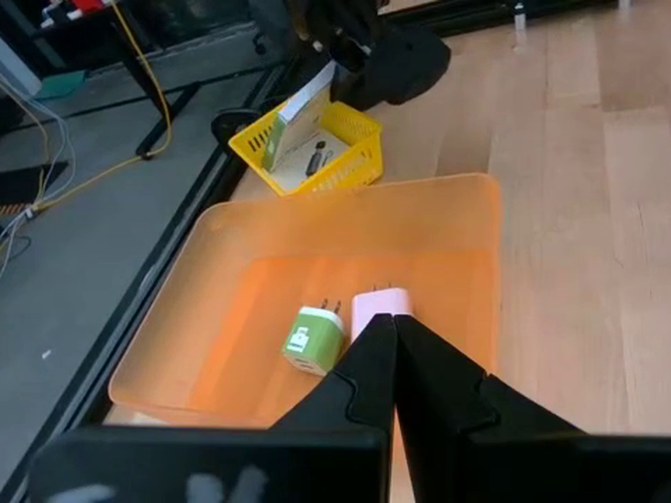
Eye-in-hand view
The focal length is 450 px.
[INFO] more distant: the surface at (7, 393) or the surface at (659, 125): The surface at (7, 393).
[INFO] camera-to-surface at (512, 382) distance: 0.279 metres.
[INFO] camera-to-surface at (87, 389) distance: 0.386 metres.
